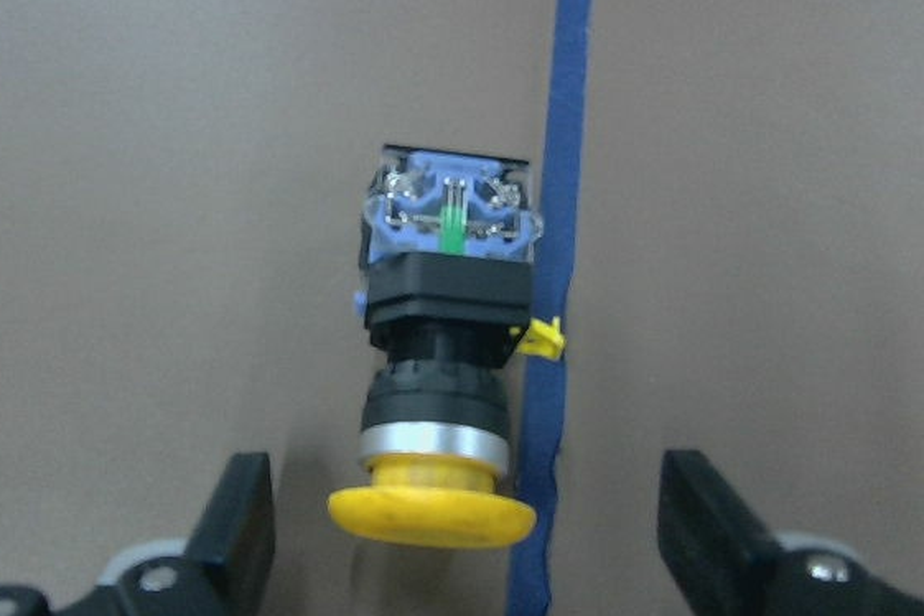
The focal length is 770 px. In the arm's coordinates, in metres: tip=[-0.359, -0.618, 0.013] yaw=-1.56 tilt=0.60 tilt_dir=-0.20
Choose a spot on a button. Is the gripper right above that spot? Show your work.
Button: pixel (447, 354)
Spot straight below the gripper: (465, 487)
Offset right in the image ~ -0.007 m
Offset up in the image ~ 0.022 m
Image right, in the arm's axes = (cos(yaw), sin(yaw)) = (cos(-1.56), sin(-1.56)) = (0.011, -1.000)
Image up, in the arm's axes = (-sin(yaw), cos(yaw)) = (1.000, 0.011)
Move = offset right * image right + offset up * image up = -0.007 * (0.011, -1.000) + 0.022 * (1.000, 0.011) = (0.022, 0.007) m
Target = tip + move = (-0.359, -0.618) + (0.022, 0.007) = (-0.337, -0.611) m
Distance to move = sqrt(0.022**2 + 0.007**2) = 0.023 m
Lined up (within 0.02 m)? 0.023 >= 0.02, so no
